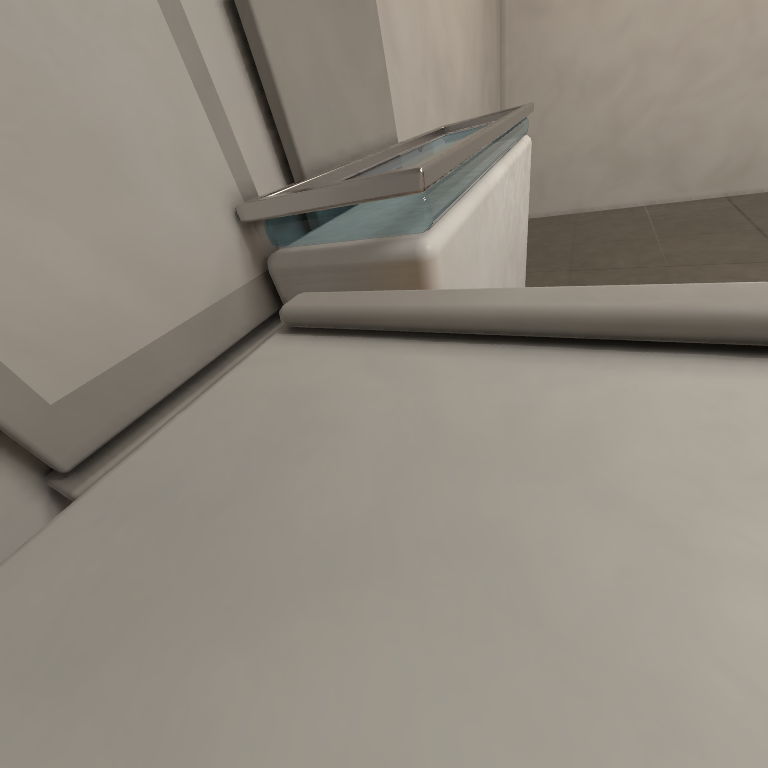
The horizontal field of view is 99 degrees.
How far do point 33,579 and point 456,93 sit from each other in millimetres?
2935

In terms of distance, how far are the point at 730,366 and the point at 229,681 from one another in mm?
461

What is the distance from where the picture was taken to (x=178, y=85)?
63.2 cm

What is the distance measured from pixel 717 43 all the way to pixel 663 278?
2.086m

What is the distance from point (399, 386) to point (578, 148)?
13.651ft

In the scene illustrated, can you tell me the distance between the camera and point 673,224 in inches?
110.68

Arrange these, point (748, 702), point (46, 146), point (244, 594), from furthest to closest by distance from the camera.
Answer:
point (46, 146), point (244, 594), point (748, 702)

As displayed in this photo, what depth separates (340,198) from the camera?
635 millimetres

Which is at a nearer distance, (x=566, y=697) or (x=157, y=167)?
(x=566, y=697)

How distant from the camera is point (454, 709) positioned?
0.544ft

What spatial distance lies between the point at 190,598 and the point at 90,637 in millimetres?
72

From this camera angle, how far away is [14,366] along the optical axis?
0.481 metres

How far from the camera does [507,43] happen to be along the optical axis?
2.995 meters

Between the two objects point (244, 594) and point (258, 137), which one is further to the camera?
point (258, 137)

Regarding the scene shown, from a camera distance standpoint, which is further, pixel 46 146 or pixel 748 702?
pixel 46 146

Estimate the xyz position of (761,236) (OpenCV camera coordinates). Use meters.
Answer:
(2.691, -1.052, 2.332)

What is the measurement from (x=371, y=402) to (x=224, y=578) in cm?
20.4

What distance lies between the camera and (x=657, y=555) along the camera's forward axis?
0.197 m

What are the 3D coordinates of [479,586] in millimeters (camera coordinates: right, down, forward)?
(60, 127, 205)

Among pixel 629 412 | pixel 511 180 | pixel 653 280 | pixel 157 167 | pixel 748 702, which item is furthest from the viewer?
pixel 653 280

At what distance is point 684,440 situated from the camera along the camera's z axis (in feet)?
0.822

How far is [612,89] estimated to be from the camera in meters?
2.905

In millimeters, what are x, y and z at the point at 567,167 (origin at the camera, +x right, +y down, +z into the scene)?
(1890, -2229, 3368)
